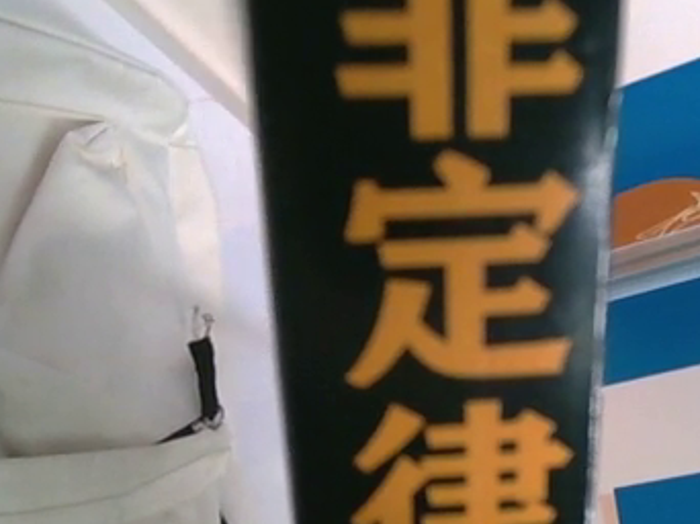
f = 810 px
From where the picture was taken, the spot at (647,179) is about seven hundred forty-four millimetres away.
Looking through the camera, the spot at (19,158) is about three hundred seventy-five millimetres away.
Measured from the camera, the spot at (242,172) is five hundred ninety-six millimetres away.
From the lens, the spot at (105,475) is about three hundred thirty-five millimetres away.
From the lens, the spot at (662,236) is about eight hundred thirty-three millimetres away.
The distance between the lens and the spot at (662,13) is five hundred seventy-five millimetres.
